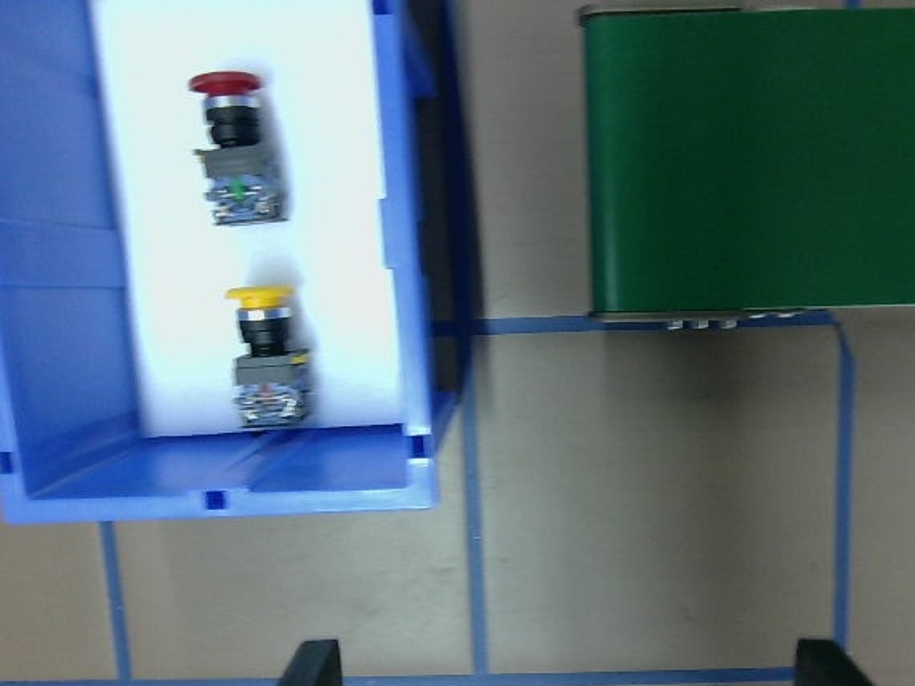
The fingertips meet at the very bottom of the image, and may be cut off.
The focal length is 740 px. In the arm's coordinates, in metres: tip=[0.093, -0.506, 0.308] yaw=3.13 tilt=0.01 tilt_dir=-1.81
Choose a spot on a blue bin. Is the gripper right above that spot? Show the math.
Blue bin: pixel (76, 457)
Where the gripper would land: (538, 426)
Offset right in the image ≈ -0.239 m
Offset up in the image ≈ 0.004 m
Image right, in the arm's axes = (cos(yaw), sin(yaw)) = (cos(3.13), sin(3.13)) = (-1.000, 0.012)
Image up, in the arm's axes = (-sin(yaw), cos(yaw)) = (-0.012, -1.000)
Move = offset right × image right + offset up × image up = -0.239 × (-1.000, 0.012) + 0.004 × (-0.012, -1.000) = (0.239, -0.007) m
Goal = tip + move = (0.093, -0.506) + (0.239, -0.007) = (0.332, -0.513) m
Length of the move = √(0.239² + (-0.007)²) = 0.239 m
Lined up (within 0.02 m)? 0.239 ≥ 0.02, so no
